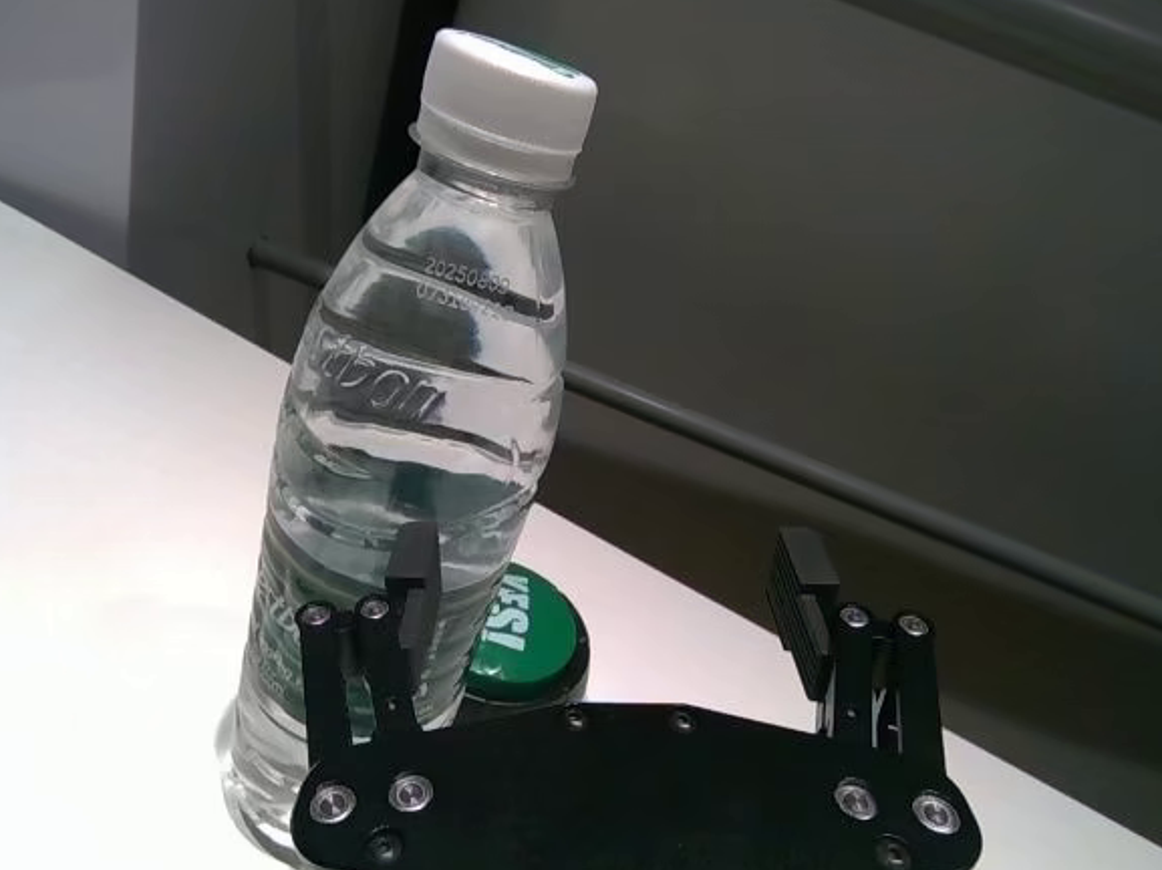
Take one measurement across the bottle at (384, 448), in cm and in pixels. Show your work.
True size ≈ 5.8 cm
Endpoints: (281, 419), (534, 492)
Size in pixels = √((534 − 281)² + (492 − 419)²) = 263 px
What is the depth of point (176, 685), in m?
0.274
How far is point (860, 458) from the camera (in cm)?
84.7
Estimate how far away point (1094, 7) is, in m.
0.466
